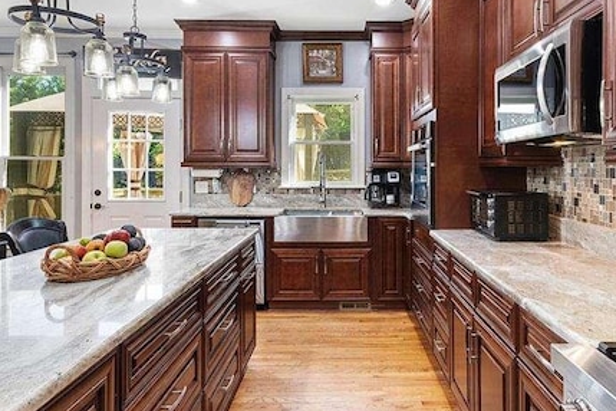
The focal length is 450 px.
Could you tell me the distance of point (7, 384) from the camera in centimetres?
87

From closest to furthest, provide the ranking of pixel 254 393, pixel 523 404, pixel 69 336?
pixel 69 336 < pixel 523 404 < pixel 254 393

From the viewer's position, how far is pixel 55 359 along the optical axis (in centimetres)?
98

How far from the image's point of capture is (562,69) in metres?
1.65

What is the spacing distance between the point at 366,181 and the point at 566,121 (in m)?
3.16

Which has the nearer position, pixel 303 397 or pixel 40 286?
pixel 40 286

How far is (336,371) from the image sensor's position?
9.72 ft

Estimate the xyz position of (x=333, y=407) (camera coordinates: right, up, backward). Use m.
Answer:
(0.15, -1.09, -2.53)

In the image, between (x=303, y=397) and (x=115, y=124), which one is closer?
(x=303, y=397)

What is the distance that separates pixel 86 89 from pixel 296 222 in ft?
8.89

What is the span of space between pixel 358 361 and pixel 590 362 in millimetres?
2275

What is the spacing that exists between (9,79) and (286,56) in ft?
9.85

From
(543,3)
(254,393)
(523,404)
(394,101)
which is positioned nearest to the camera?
(523,404)

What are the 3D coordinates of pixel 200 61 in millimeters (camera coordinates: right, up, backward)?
(-1038, 1413, -4410)

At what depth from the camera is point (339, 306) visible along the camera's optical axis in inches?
165

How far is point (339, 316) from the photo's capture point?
402cm

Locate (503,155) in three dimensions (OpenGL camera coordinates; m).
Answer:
(1.13, 0.29, -2.52)

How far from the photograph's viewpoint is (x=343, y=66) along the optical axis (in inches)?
184

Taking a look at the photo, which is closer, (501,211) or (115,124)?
(501,211)

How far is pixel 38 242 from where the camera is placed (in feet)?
9.06

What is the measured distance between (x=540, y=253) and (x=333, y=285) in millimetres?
2314

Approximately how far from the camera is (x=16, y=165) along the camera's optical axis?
16.8 feet

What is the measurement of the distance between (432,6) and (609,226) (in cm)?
176
